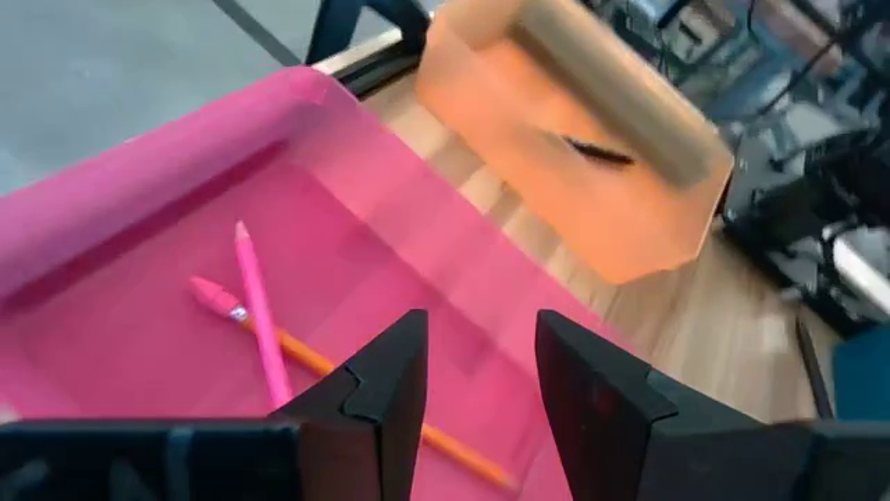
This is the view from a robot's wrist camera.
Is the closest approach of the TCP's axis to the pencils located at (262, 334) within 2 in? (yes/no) no
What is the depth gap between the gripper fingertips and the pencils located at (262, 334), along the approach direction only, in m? 0.097 m
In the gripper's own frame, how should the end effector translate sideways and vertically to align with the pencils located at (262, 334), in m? left: 0.102 m and down: 0.057 m
